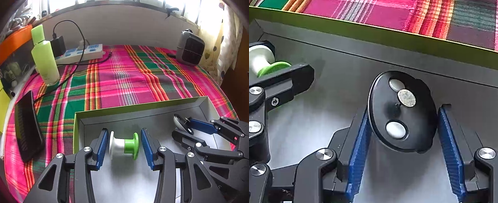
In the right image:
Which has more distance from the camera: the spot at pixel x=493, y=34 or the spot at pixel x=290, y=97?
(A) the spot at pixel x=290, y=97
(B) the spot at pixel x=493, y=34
B
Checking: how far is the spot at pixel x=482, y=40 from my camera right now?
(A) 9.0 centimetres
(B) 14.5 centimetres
B
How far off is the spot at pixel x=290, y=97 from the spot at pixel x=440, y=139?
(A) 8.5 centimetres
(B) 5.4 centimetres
A
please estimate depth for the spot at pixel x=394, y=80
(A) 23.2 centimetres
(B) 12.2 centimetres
B
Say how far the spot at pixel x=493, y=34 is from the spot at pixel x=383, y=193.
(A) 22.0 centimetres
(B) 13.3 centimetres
B
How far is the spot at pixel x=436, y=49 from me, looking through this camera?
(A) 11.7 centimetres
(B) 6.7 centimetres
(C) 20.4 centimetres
A
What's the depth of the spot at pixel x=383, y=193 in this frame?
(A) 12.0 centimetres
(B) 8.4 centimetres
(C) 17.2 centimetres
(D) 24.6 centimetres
A
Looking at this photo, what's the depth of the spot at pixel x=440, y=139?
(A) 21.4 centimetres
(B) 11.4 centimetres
B
